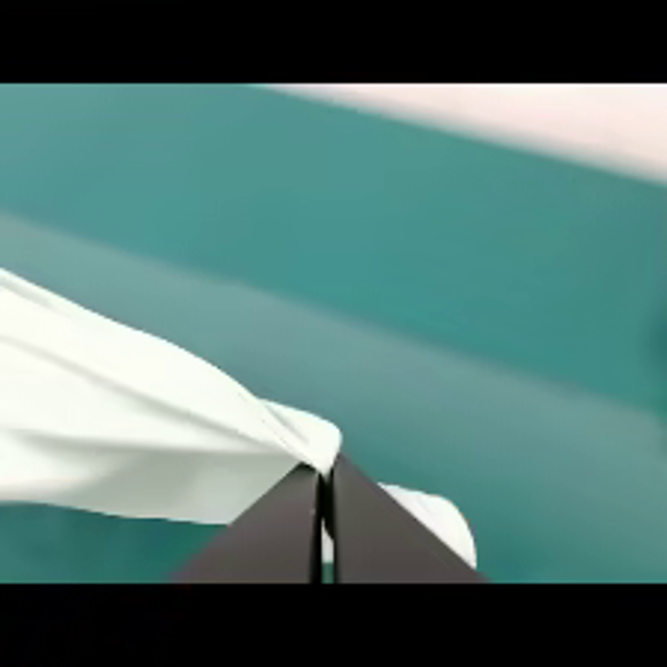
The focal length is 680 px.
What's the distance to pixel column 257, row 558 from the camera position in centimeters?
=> 11.1 cm
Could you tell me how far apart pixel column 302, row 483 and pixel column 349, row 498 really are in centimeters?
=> 1.1 cm
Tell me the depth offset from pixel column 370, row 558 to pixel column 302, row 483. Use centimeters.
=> 2.8 cm
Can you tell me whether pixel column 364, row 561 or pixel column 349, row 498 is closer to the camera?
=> pixel column 364, row 561
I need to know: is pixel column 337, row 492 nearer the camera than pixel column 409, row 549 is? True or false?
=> false
